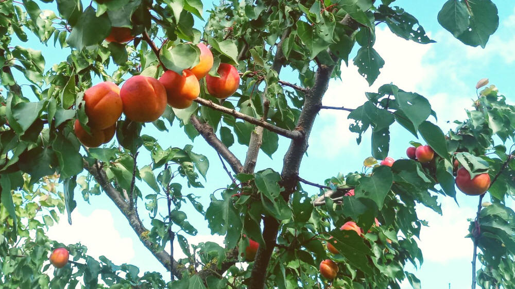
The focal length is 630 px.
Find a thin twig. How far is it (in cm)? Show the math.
Pixel: (251, 119)
Edge pixels: (195, 99), (301, 137)
Apparent size = sqrt((301 - 195)^2 + (137 - 99)^2) = 113 px
Real size ≈ 13.7 cm
Distance = focal length * real size / apparent size = 630 * 13.7 / 113 = 76.4 cm
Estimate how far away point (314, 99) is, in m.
0.915
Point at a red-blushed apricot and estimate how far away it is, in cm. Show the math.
Pixel: (143, 99)
Edge pixels: (131, 77), (155, 119)
Apparent size = sqrt((155 - 131)^2 + (119 - 77)^2) = 48 px
Real size ≈ 5.2 cm
Distance = focal length * real size / apparent size = 630 * 5.2 / 48 = 68.2 cm
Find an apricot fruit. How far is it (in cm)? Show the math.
Pixel: (103, 105)
Edge pixels: (100, 129), (105, 81)
Apparent size = sqrt((105 - 100)^2 + (129 - 81)^2) = 48 px
Real size ≈ 4.9 cm
Distance = focal length * real size / apparent size = 630 * 4.9 / 48 = 64.3 cm
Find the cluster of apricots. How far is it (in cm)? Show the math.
Pixel: (149, 94)
Edge pixels: (75, 121), (234, 67)
Apparent size = sqrt((234 - 75)^2 + (121 - 67)^2) = 168 px
Real size ≈ 18.0 cm
Distance = focal length * real size / apparent size = 630 * 18.0 / 168 = 67.5 cm
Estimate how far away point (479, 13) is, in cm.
71.5
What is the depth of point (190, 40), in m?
0.666
